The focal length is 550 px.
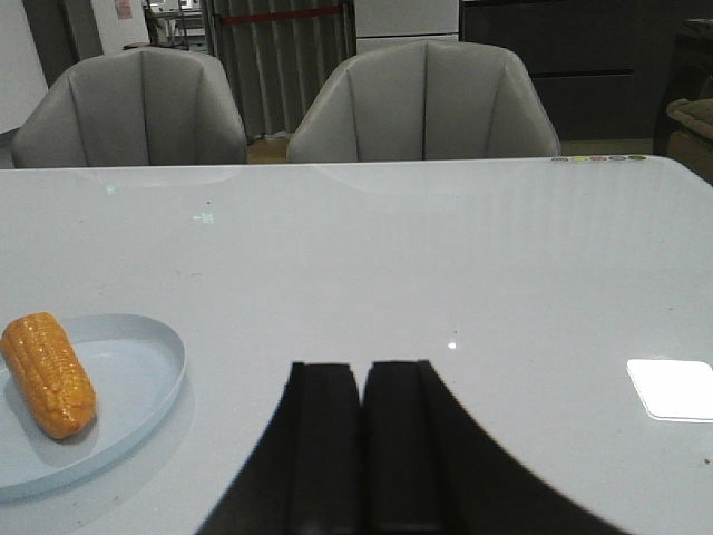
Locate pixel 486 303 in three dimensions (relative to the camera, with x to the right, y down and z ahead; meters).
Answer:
(0.119, 0.044, 0.490)

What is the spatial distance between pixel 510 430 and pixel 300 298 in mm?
234

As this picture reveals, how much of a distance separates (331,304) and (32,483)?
0.26 meters

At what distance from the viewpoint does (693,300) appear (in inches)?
18.85

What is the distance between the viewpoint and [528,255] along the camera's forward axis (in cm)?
57.2

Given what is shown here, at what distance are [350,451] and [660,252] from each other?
0.57 m

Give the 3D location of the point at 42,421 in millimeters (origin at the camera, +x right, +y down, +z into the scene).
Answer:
(-198, 107, 354)

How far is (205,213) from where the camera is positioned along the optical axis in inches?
28.91

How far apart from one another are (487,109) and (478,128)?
36 mm

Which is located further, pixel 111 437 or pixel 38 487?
pixel 111 437

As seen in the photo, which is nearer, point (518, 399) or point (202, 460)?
point (202, 460)

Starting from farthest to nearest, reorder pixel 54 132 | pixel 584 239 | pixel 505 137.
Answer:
pixel 54 132 > pixel 505 137 > pixel 584 239

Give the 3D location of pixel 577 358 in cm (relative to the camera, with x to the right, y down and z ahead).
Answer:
(16.9, 7.8, 41.5)

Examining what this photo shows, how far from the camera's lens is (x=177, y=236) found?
665 millimetres

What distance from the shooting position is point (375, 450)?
0.279 ft

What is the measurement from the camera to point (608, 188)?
0.74m

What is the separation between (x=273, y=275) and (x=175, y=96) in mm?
812

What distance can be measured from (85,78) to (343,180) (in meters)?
0.75

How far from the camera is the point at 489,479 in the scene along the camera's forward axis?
0.07 meters

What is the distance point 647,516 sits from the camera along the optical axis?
0.961 ft

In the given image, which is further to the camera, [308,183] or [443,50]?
[443,50]

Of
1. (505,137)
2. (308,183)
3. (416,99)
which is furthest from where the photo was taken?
(416,99)

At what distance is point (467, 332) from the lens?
45.1cm
